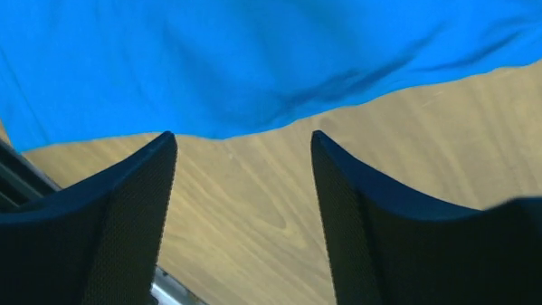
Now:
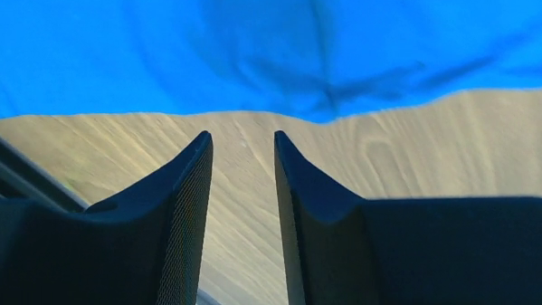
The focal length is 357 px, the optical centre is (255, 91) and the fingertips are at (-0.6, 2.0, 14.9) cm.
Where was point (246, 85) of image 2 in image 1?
[221, 104]
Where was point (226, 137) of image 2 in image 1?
[216, 152]
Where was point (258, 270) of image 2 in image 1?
[270, 287]
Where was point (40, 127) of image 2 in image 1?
[67, 156]
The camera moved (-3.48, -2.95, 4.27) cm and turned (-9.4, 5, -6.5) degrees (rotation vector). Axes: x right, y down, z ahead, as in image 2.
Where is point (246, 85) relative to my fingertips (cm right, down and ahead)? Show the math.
In image 1: (221, 104)
Lens distortion: small
Corrected for the turn = (221, 104) rotated by (9.4, -5, 6.5) degrees = (191, 39)
Disparity in x = 191 - 246 = -55 px
Pixels from centre = 191 - 255 = -64 px
Depth = (focal length × move right - pixels from centre × move ahead) / disparity = (357 × (-3.48) - (-64) × 4.27) / (-55) = (-1242.36 - (-273.28)) / (-55) = -969.08 / (-55) = 17.6 cm
Right of the camera = (x - centre x) × depth / focal length = (246 - 255) × 17.6 / 357 = -0.4 cm
Down from the camera = (y - centre y) × depth / focal length = (85 - 91) × 17.6 / 357 = -0.3 cm
From the fingertips = (right, down, depth) - fingertips = (-0.4, -0.3, 17.6) - (-0.6, 2.0, 14.9) = (0.2, -2.3, 2.7) cm
Is that point where the fingertips would close? no
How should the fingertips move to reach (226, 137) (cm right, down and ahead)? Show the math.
In image 1: (216, 152)
Lens distortion: small
Corrected for the turn = (216, 152) rotated by (9.4, -5, 6.5) degrees = (181, 87)
Disparity in y = 87 - 137 = -50 px
Pixels from centre = 87 - 91 = -4 px
Depth = (focal length × move down - pixels from centre × move ahead) / disparity = (357 × (-2.95) - (-4) × 4.27) / (-50) = (-1053.15 - (-17.08)) / (-50) = -1036.07 / (-50) = 20.7 cm
Right of the camera = (x - centre x) × depth / focal length = (226 - 255) × 20.7 / 357 = -1.7 cm
Down from the camera = (y - centre y) × depth / focal length = (137 - 91) × 20.7 / 357 = 2.7 cm
From the fingertips = (right, down, depth) - fingertips = (-1.7, 2.7, 20.7) - (-0.6, 2.0, 14.9) = (-1.1, 0.7, 5.8) cm
Is that point where the fingertips would close? no
